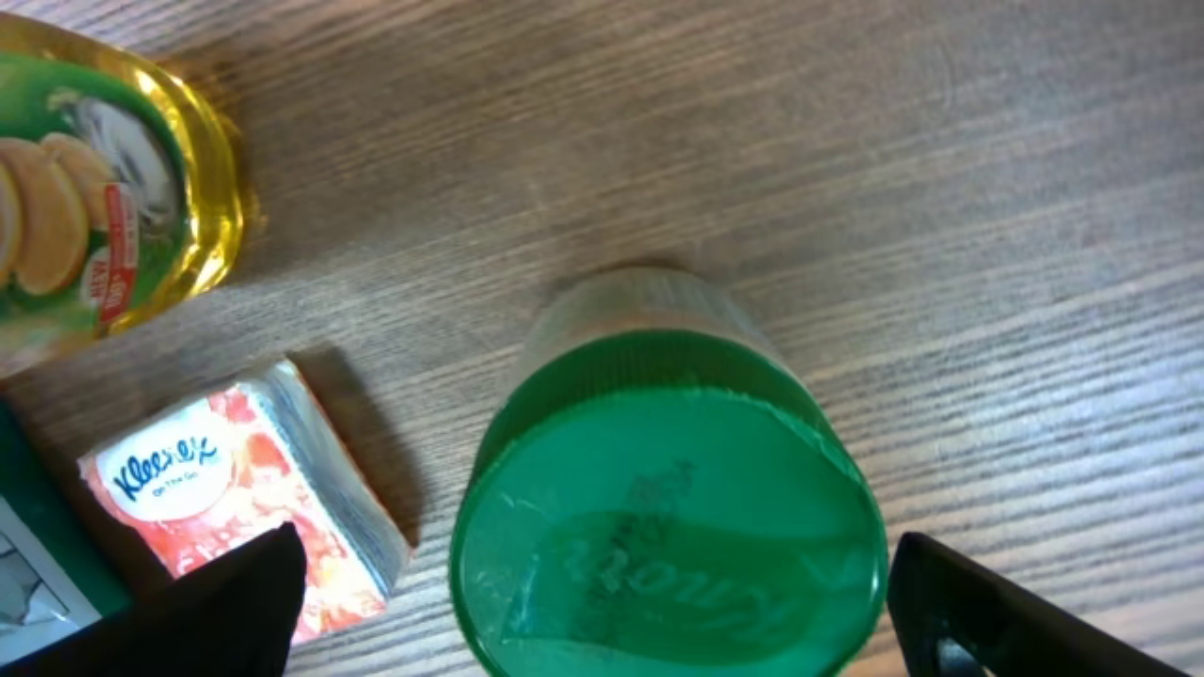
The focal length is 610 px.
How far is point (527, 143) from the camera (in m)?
0.152
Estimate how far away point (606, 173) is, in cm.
15.3
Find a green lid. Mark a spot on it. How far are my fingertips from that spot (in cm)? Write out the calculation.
Where the fingertips would meet: pixel (594, 561), depth: about 9.5 cm
Green lid: pixel (670, 536), depth: about 8.5 cm
Ahead = object depth - fingertip depth = 8.5 - 9.5 = -1.0 cm
Right of the fingertips: about 1.1 cm
Down from the fingertips: about -0.7 cm
Total distance = sqrt(ahead^2 + right^2 + down^2) = sqrt((-1.0)^2 + 1.1^2 + (-0.7)^2) = 1.6 cm
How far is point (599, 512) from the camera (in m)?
0.086
